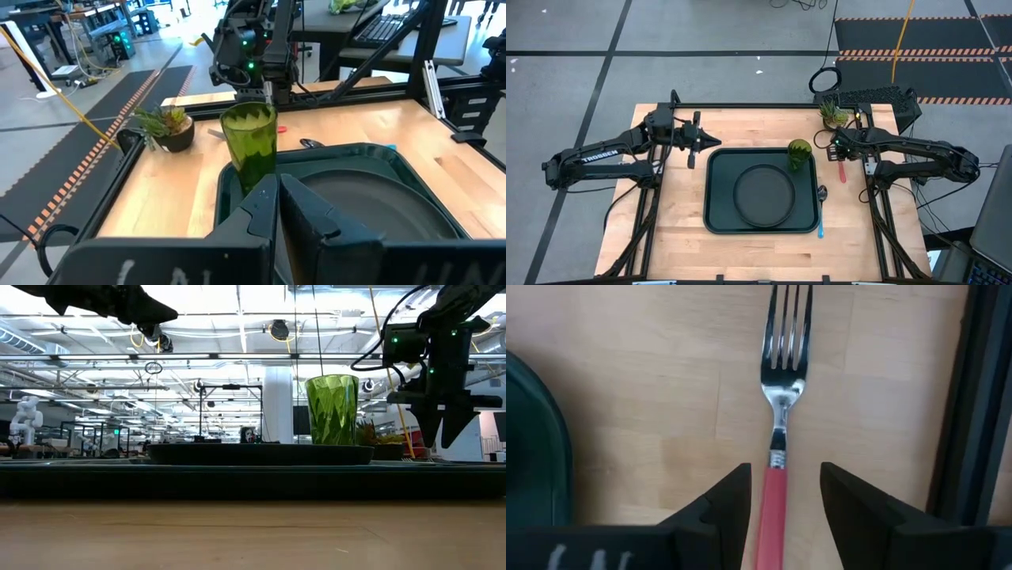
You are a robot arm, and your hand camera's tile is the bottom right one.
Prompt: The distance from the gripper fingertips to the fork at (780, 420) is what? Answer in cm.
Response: 3.6

